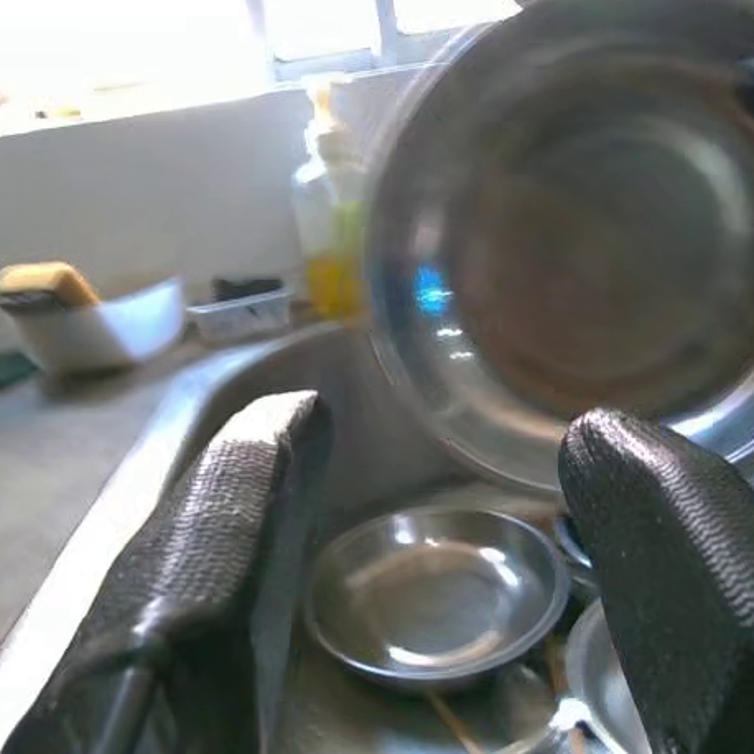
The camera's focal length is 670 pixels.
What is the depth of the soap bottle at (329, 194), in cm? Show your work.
Physical size ≈ 19.2 cm
Endpoints: (329, 79), (329, 318)
Size in pixels = 318 - 79 = 239 px
Depth = focal length · physical size / size in pixels = 670 · 19.2 / 239 = 53.8 cm
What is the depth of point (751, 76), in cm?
20.2
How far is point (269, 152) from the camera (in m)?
0.589
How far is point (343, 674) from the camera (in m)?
0.438
